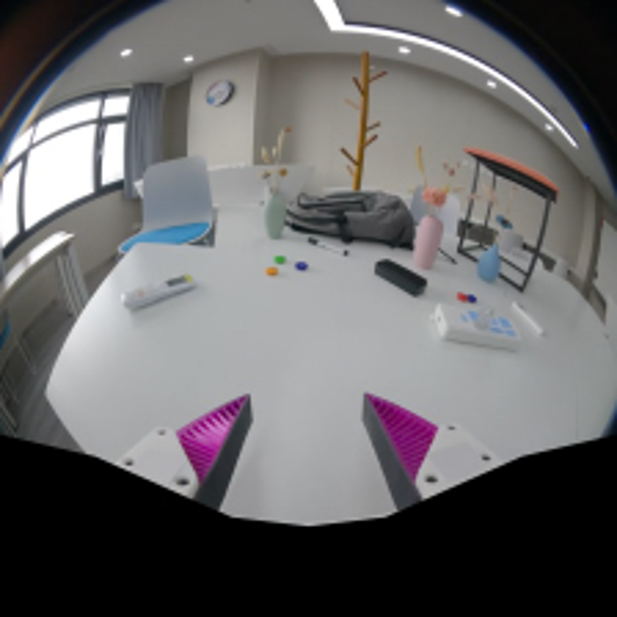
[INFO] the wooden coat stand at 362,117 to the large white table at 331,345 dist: 1.301 m
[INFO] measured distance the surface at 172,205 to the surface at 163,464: 1.323 m
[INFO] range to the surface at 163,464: 0.064 m
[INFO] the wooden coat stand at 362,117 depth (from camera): 0.990 m
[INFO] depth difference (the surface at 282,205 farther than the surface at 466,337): 0.334 m
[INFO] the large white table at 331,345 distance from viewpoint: 0.364 m
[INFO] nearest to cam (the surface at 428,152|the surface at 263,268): the surface at 263,268
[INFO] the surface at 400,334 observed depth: 0.397 m
